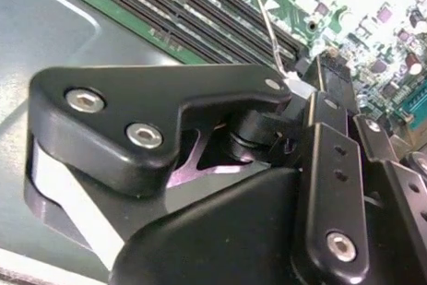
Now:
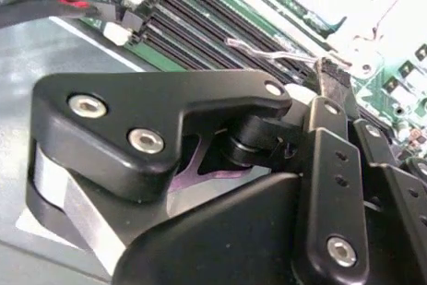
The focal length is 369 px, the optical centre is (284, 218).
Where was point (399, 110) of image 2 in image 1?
[312, 25]
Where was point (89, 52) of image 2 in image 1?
out of view
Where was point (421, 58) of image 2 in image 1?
out of view
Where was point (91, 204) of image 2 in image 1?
moved
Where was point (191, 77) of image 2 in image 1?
moved
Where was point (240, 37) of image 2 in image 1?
out of view
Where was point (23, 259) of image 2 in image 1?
out of view
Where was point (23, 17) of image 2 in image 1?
out of view
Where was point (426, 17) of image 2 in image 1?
out of view
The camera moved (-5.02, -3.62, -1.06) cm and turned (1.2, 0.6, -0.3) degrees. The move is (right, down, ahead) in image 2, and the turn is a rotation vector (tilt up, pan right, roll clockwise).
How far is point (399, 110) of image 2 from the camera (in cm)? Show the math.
Match in image 1: (312, 25)
Lens distortion: small
Without the rotation = (312, 25) rotated by (-1.2, -0.6, 0.3) degrees = (309, 35)
Shift in x = 309 - 399 = -90 px
Pixels from centre = 309 - 284 = 25 px
Depth = (focal length * move right - pixels from centre * move ahead) / shift = (369 * (-5.02) - 25 * (-1.06)) / (-90) = (-1852.38 - (-26.5)) / (-90) = -1825.88 / (-90) = 20.3 cm
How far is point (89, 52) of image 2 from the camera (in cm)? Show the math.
Match in image 1: out of view, so can't triangulate
Depth by eye ~ 16.6 cm
